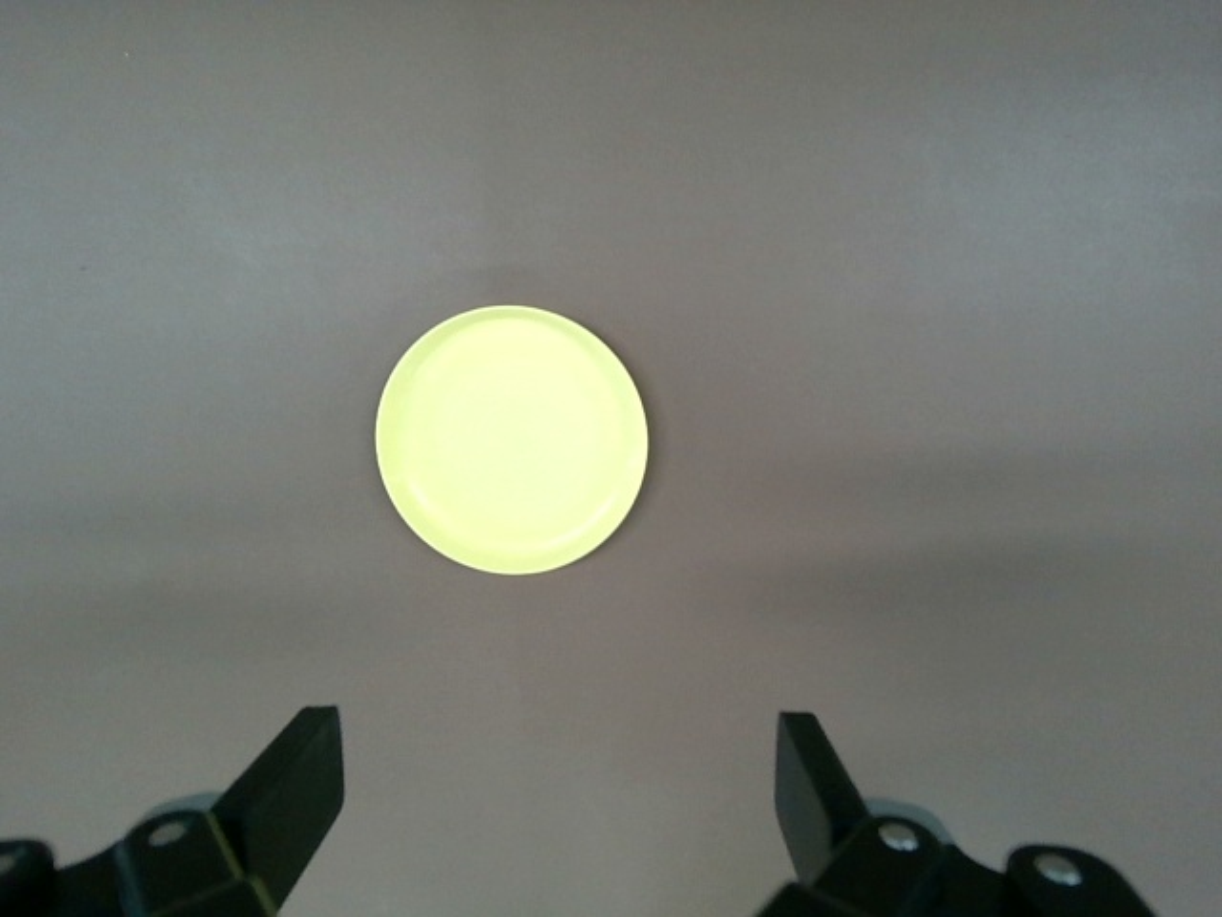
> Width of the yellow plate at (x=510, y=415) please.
Measured across, the yellow plate at (x=510, y=415) comes to 0.186 metres.
